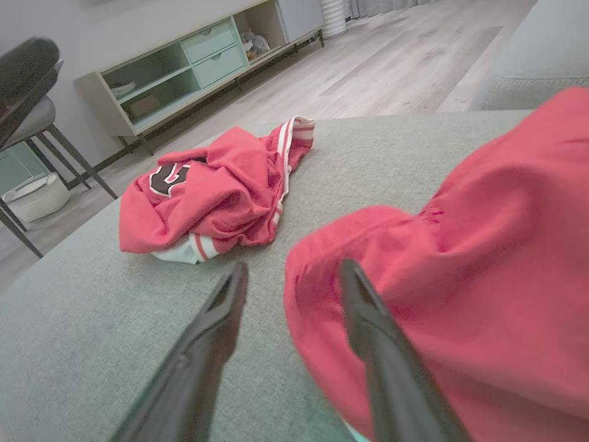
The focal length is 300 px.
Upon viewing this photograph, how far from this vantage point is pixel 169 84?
7.036 ft

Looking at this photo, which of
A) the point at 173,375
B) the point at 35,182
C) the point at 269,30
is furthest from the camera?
the point at 269,30

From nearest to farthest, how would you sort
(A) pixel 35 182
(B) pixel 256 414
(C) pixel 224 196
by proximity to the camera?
(B) pixel 256 414
(C) pixel 224 196
(A) pixel 35 182

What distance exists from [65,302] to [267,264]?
21.5cm

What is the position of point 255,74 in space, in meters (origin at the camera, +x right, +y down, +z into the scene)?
(-0.344, -1.280, 2.758)

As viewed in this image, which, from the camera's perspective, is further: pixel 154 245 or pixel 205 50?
pixel 205 50

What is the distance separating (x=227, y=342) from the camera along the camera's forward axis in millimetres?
84

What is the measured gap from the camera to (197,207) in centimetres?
21.7

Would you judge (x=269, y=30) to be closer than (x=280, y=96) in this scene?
No

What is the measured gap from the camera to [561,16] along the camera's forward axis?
51.6 centimetres

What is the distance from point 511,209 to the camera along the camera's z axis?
10.1 centimetres

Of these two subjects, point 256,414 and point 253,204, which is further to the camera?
point 253,204

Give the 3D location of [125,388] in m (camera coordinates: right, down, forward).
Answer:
(-0.106, 0.105, 0.178)

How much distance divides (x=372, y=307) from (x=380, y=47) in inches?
97.83

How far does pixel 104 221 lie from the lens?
0.396 m

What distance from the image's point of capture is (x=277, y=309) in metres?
0.178

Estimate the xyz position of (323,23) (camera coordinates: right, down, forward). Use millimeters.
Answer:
(241, -1684, 2704)

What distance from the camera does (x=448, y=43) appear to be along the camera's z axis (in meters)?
1.787

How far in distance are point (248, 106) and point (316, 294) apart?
6.839 feet

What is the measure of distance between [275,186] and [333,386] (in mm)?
174

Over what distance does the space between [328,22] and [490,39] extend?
1720 millimetres

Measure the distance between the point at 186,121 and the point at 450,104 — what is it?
1797 mm

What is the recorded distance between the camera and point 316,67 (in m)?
2.292
